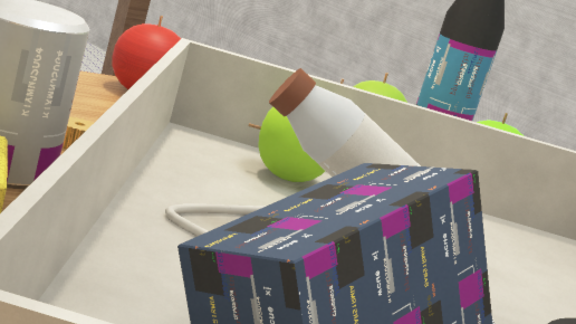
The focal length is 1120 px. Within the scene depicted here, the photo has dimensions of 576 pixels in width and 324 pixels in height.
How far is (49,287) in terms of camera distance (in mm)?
575

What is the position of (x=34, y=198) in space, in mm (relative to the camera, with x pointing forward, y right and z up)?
(485, -111, -16)

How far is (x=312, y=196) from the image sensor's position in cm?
52.9

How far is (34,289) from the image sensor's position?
21.11 inches

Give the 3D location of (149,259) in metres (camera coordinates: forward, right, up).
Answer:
(0.652, -0.081, -0.057)

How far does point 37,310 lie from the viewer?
1.249 feet

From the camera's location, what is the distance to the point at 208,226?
73.9cm

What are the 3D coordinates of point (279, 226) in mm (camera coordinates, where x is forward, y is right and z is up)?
(488, -4, -28)

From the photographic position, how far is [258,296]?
457mm

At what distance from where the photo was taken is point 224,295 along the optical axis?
1.544 ft

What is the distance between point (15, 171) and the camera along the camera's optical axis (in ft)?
2.301

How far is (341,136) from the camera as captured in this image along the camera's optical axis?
0.707 m
